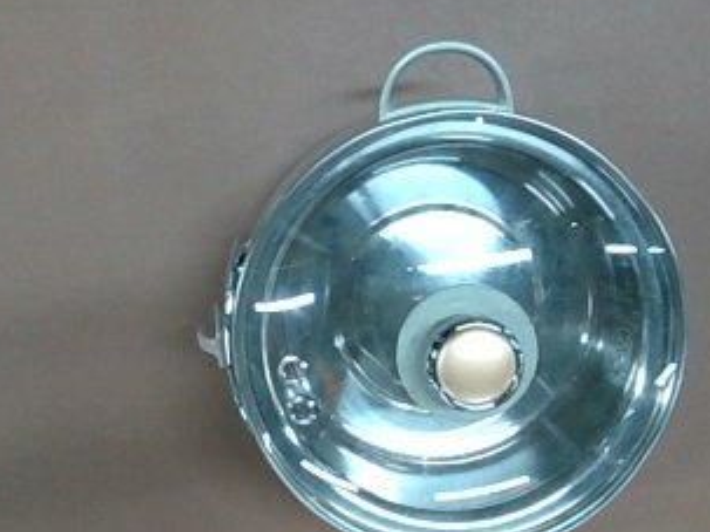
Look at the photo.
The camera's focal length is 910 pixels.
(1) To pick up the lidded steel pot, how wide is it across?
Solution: 0.246 m
